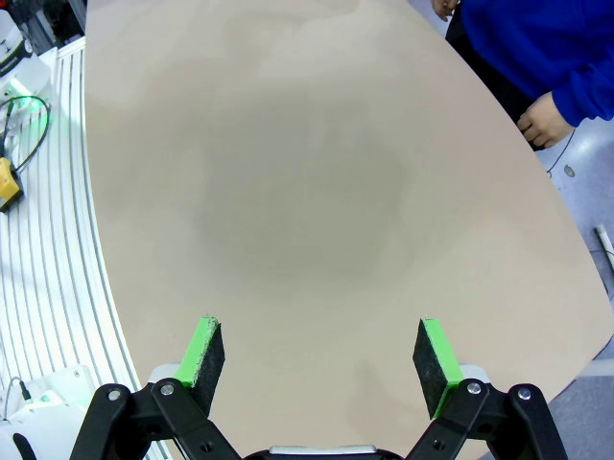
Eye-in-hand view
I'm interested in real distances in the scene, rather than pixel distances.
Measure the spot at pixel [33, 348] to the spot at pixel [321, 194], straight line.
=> 0.551 m
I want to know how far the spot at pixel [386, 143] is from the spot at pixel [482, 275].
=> 0.201 m
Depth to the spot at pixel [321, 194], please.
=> 0.395 m
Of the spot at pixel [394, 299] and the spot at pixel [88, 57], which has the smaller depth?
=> the spot at pixel [394, 299]
